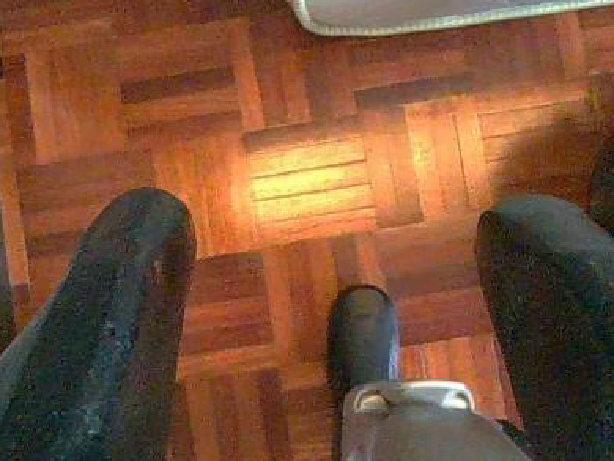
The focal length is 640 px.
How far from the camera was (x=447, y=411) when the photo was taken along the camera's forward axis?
339mm

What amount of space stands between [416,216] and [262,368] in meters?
0.22

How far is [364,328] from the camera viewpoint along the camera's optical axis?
0.63 meters

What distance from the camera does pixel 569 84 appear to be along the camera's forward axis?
0.65m

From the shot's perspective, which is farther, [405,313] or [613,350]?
[405,313]

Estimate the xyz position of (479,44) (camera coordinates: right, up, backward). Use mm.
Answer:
(178, 192, -652)

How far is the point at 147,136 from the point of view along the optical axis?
67.0cm

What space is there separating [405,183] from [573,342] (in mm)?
595

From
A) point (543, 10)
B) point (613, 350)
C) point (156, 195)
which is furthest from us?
point (543, 10)

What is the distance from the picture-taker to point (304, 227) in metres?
0.67

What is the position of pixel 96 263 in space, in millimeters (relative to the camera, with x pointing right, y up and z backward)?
(-25, -4, -76)

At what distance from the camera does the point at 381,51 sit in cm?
65.6

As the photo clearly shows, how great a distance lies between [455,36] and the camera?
0.65 metres

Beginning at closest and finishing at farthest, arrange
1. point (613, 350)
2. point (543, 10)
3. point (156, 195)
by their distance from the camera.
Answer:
point (613, 350) < point (156, 195) < point (543, 10)

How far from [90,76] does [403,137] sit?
0.34m

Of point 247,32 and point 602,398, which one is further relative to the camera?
point 247,32

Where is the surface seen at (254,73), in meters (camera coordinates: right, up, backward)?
(-0.054, 0.164, -0.658)

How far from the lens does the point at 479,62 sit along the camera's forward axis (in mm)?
653

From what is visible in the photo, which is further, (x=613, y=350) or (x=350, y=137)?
(x=350, y=137)

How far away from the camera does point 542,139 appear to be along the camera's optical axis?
655 millimetres

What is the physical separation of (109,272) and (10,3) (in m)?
0.72

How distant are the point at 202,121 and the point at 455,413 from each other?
43.0cm

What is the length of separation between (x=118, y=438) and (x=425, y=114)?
24.66 inches
